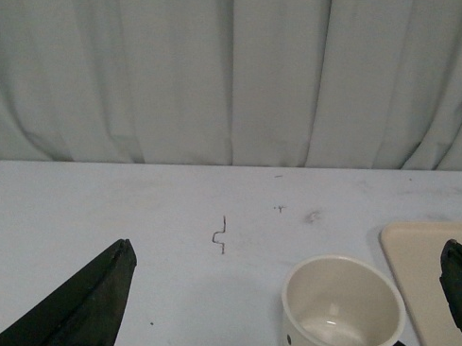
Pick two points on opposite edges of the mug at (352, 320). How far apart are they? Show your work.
Physical span ≈ 9.1 cm
Opposite edges: (282, 320), (404, 320)
Span in the image = 404 − 282 = 122 px
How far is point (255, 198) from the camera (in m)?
0.560
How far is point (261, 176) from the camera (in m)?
0.611
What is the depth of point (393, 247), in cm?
47.2
